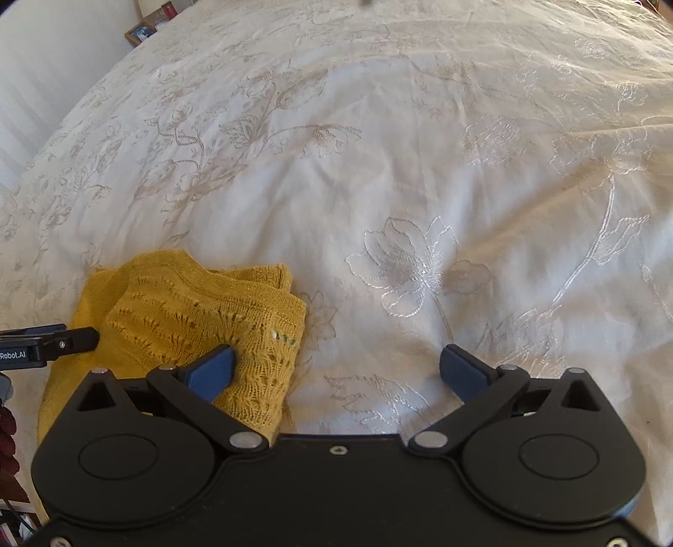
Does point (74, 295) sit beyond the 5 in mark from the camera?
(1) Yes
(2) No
1
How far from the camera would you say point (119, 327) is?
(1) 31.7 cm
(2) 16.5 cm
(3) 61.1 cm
2
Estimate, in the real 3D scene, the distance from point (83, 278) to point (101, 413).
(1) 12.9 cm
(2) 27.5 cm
2
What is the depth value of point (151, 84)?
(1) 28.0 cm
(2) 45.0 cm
2
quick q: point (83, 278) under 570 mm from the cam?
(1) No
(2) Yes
2
